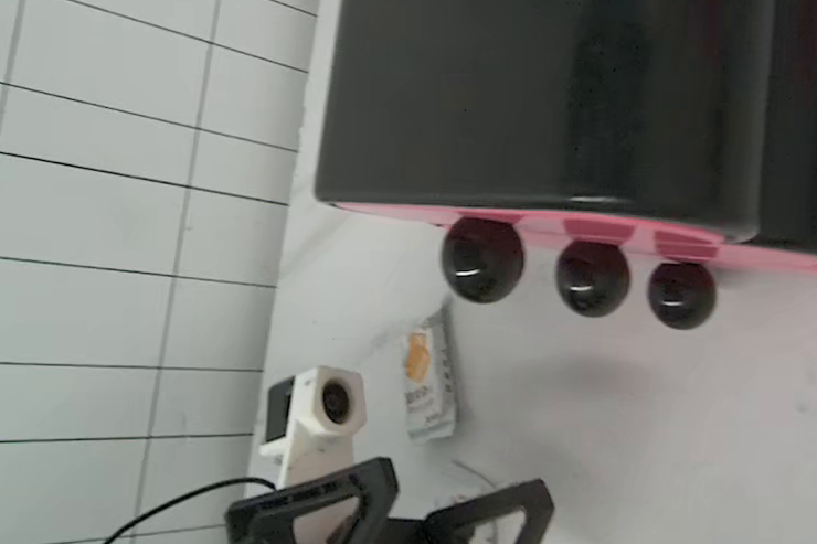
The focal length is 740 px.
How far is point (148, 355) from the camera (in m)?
0.681
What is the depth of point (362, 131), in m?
0.284
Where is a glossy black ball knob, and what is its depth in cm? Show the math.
Position in the image: (479, 251)
Edges: (440, 255), (524, 266)
Span in pixels = sqrt((524 - 440)^2 + (266 - 255)^2) = 85 px
True span ≈ 3.2 cm
Depth = focal length * true span / span in pixels = 740 * 3.2 / 85 = 27.9 cm
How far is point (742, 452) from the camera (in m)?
0.337
